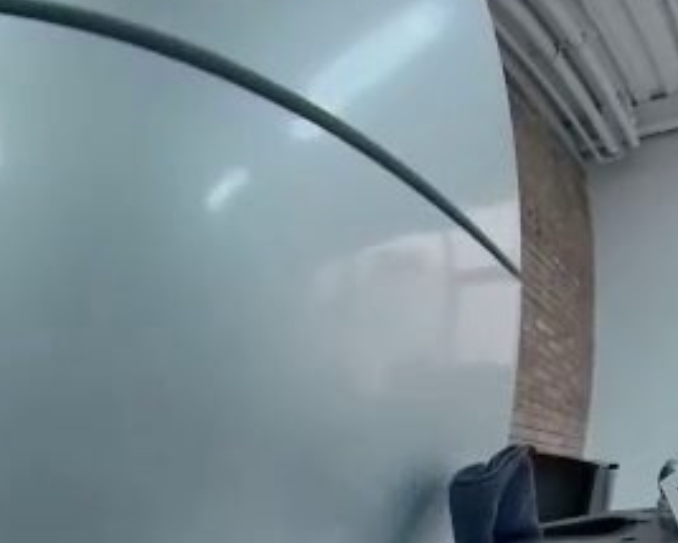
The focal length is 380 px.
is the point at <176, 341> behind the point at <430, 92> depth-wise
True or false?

false

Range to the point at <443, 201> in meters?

Looks like 0.30 m.

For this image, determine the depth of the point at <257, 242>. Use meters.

0.18 m.

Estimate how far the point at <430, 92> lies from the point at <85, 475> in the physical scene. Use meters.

0.35 m

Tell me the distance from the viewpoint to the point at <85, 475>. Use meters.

0.11 m or so.

